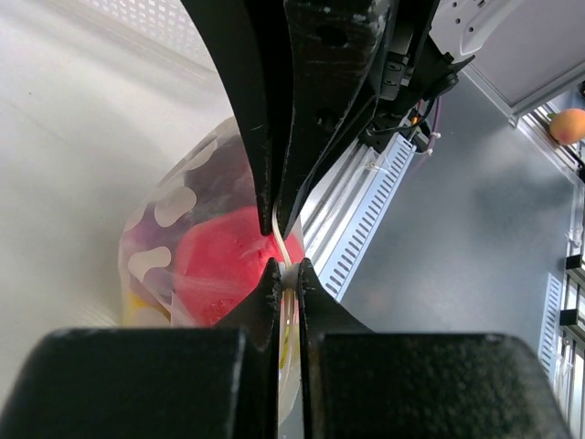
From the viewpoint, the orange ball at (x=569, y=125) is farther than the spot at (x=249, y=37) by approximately 693 mm.
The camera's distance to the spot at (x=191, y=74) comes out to 438 mm.
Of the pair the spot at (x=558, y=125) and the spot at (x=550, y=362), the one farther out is the spot at (x=558, y=125).
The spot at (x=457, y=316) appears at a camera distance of 502 mm.
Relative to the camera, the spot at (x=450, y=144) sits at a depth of 626 mm.
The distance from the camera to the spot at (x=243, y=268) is 184 mm.
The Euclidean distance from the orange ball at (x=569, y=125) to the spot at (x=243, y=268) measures 905 mm.
